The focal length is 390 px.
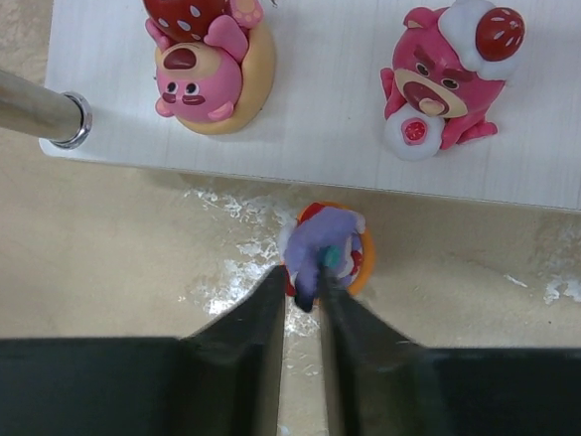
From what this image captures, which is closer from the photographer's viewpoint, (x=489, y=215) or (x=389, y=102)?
(x=389, y=102)

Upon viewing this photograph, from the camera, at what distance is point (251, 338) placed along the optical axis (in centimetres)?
8.1

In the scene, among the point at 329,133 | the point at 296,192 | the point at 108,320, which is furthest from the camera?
the point at 108,320

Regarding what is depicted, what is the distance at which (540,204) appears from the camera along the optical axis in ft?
0.496

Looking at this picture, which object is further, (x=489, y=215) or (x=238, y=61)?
(x=489, y=215)

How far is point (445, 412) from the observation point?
2.9 cm

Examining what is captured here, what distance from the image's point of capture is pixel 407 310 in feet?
0.742

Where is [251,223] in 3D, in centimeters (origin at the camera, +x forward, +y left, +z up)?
(25.5, 2.5, -0.4)

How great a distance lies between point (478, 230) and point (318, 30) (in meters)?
0.137

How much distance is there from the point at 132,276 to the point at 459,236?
0.219m

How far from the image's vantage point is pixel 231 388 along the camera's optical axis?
4.7 cm

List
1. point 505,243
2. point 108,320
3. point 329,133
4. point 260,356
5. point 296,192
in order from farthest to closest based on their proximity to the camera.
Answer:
point 108,320
point 296,192
point 505,243
point 329,133
point 260,356

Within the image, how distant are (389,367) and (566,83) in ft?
0.534

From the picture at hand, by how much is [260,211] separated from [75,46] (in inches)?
5.38

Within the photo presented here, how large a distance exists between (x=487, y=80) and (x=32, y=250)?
32.7 centimetres

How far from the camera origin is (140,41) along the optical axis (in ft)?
0.673

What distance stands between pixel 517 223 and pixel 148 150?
0.664ft

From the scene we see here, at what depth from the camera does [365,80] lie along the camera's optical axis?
17.2 centimetres

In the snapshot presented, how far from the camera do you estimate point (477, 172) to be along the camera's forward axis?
158 mm

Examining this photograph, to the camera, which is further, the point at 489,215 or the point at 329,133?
the point at 489,215

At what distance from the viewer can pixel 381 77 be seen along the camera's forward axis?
159 millimetres

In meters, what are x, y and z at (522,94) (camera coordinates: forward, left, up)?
(0.154, -0.094, 0.050)

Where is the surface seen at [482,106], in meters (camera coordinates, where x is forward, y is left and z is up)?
(0.125, -0.062, 0.036)
